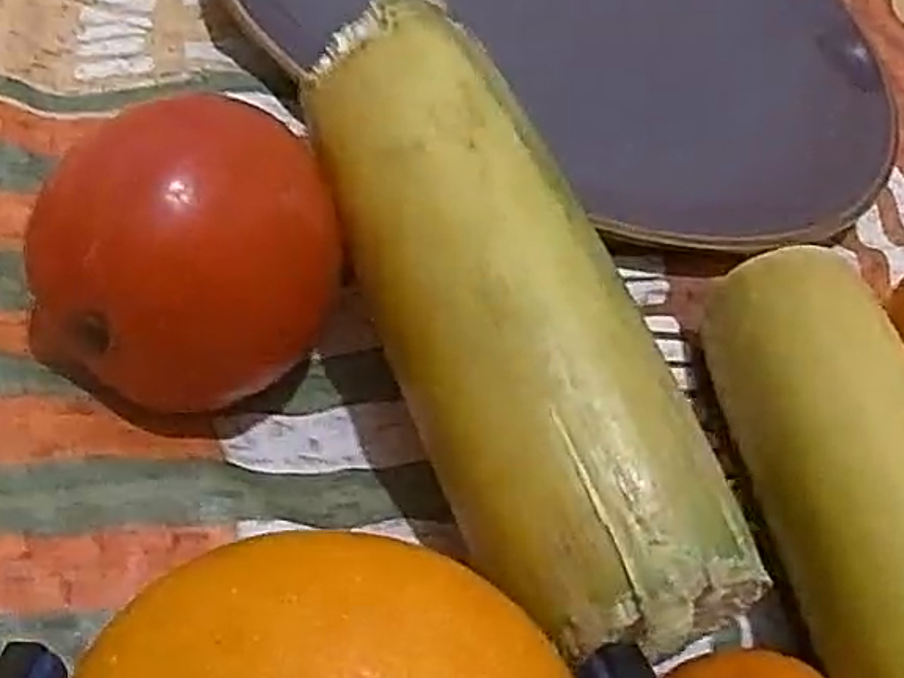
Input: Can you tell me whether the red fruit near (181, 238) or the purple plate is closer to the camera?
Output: The red fruit
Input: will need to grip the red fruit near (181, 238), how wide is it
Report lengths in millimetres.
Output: Approximately 46 mm
